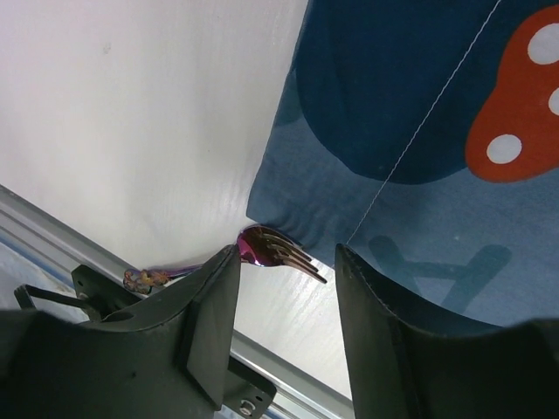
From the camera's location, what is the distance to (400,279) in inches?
6.02

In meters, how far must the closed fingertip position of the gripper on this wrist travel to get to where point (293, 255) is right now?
0.021

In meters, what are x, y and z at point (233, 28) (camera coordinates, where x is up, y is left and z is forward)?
(0.066, 0.018, 0.123)

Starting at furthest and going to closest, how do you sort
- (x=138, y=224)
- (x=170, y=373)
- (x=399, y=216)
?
(x=138, y=224) → (x=399, y=216) → (x=170, y=373)

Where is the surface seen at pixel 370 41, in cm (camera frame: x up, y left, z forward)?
(5.3, -2.7, 10.5)

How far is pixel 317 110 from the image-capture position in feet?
0.410

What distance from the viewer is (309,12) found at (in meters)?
0.108

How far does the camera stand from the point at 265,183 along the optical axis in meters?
0.156

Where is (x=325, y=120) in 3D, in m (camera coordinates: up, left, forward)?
(0.033, -0.015, 0.126)

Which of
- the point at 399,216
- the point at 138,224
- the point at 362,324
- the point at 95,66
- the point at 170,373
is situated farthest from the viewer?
the point at 138,224

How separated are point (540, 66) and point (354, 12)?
54 millimetres

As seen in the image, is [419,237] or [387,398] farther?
[419,237]

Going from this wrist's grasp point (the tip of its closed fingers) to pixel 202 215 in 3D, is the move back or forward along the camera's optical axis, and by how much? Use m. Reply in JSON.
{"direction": "forward", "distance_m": 0.039}

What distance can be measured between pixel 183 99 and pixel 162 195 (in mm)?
64

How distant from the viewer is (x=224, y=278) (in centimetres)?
11.2

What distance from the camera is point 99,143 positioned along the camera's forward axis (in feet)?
0.635

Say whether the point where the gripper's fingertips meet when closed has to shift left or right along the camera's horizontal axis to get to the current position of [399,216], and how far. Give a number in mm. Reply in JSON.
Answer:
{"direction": "right", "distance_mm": 45}

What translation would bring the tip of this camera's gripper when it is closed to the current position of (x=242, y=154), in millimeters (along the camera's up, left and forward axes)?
(44, 20, 4)

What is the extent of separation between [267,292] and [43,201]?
0.643 feet

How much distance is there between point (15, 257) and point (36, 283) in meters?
0.035

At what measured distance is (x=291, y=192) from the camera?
0.151 meters

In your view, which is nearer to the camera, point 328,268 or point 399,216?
point 399,216

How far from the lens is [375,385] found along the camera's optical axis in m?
0.079

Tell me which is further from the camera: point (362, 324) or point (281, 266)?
point (281, 266)

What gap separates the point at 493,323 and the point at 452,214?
0.058 metres

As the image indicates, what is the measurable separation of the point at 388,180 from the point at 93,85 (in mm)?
150

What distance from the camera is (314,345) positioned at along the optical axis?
214mm
